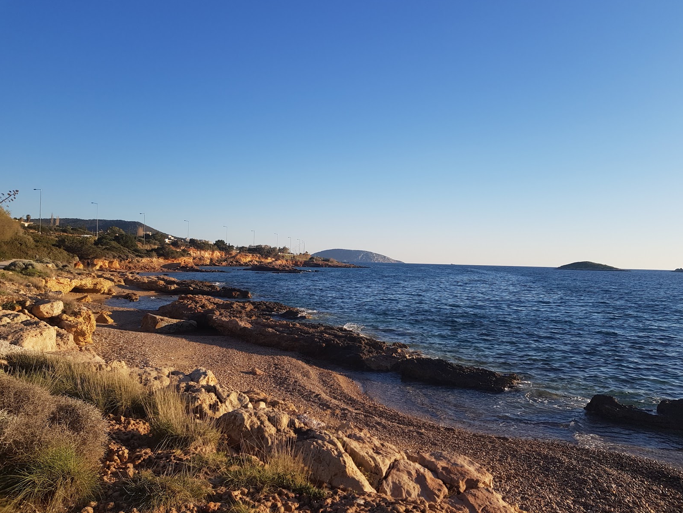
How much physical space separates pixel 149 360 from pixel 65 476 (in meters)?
9.58

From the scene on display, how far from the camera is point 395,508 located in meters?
4.02

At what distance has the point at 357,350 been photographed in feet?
52.9

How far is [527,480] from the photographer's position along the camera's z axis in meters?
7.34

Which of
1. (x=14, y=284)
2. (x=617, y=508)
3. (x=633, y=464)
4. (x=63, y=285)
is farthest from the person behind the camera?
(x=63, y=285)

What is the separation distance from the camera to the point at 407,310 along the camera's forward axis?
104ft

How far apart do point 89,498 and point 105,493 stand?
0.47 ft

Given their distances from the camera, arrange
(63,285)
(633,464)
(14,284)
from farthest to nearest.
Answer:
1. (63,285)
2. (14,284)
3. (633,464)

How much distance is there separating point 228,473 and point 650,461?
9457 millimetres

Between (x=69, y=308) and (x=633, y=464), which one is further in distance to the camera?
(x=69, y=308)

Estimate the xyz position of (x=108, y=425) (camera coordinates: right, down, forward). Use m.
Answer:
(-3.18, 2.32, 5.18)

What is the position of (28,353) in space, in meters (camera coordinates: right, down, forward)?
(-6.18, 1.92, 7.48)

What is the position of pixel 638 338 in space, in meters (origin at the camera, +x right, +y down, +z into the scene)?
(17.87, 4.96, 22.71)

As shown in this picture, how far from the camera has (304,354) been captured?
16838mm

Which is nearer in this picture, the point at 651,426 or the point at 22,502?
the point at 22,502

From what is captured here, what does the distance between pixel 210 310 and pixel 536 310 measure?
2841 centimetres

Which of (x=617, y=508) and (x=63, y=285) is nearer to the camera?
(x=617, y=508)

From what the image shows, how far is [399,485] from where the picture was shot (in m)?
5.17

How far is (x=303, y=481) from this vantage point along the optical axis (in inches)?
173

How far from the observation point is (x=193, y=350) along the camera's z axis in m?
15.2

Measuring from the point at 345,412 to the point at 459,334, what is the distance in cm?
1394

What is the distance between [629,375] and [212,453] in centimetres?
1699

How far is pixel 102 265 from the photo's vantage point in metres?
53.8
